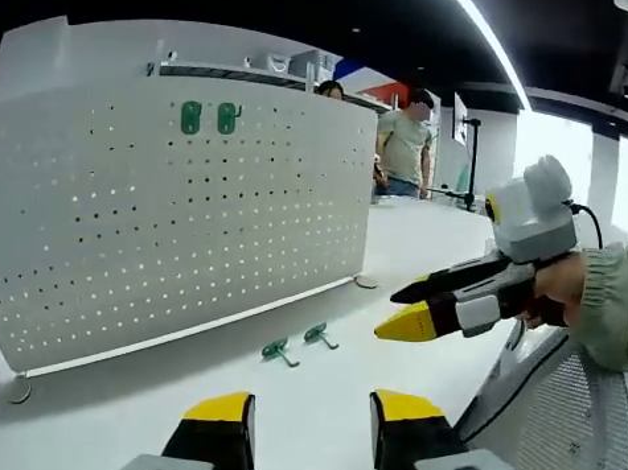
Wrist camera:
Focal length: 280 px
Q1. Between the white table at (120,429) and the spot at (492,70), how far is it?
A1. 535.5 cm

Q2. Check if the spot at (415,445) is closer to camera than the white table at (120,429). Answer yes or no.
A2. yes

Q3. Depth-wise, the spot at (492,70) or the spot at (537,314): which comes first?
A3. the spot at (537,314)

